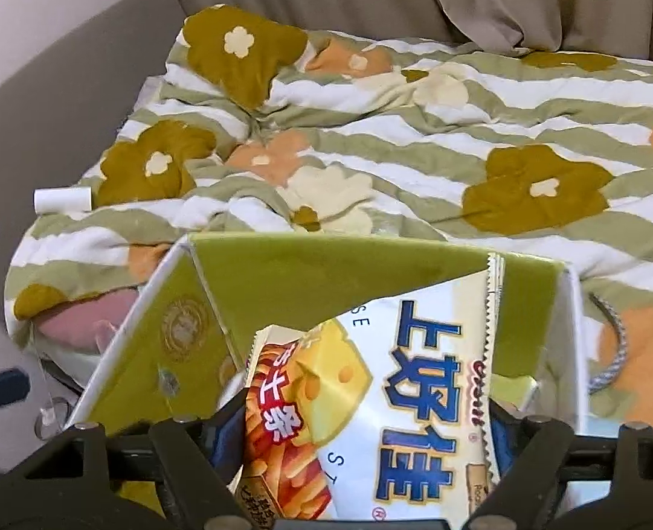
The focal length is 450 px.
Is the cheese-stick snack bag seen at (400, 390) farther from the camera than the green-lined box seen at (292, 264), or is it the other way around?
The green-lined box sits farther back.
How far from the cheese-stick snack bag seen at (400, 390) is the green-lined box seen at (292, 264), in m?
About 0.182 metres apart.
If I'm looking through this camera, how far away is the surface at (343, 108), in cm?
91.0 centimetres.
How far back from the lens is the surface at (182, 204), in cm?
78.2 centimetres, roughly.
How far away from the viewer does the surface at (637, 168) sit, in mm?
Roughly 608 millimetres from the viewpoint.
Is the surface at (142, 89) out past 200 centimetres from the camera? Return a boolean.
False
